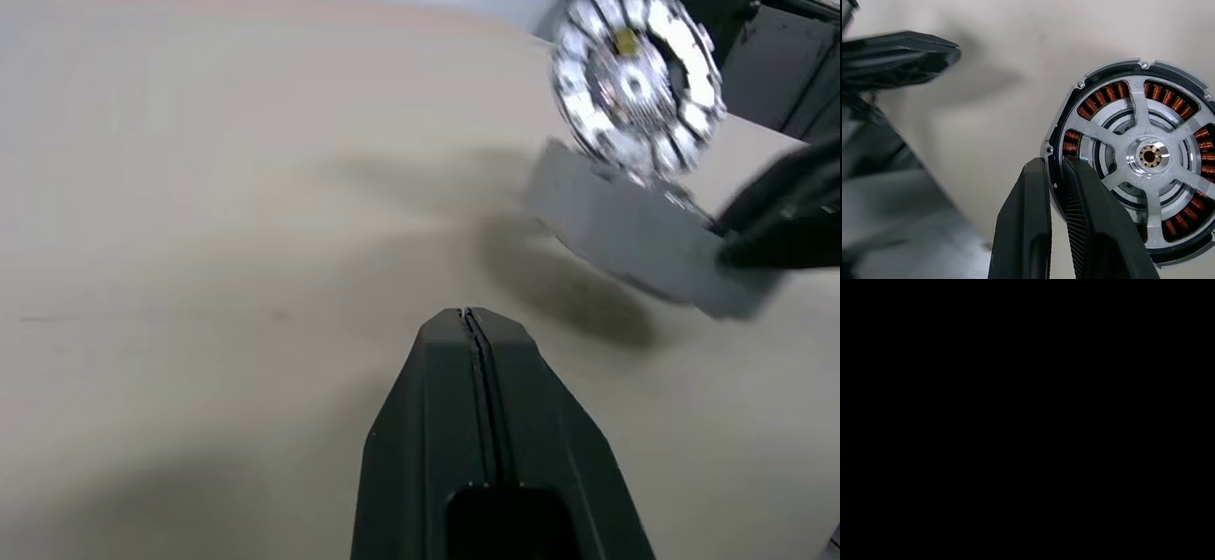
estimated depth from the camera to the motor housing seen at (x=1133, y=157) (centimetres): 8.9
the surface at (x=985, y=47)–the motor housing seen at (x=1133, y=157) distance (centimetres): 16.1
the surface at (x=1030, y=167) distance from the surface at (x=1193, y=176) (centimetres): 6.4
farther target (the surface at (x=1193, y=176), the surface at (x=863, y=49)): surface at (x=863, y=49)
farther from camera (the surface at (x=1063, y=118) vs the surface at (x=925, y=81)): surface at (x=925, y=81)
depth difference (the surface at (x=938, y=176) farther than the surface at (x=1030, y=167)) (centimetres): 9.5
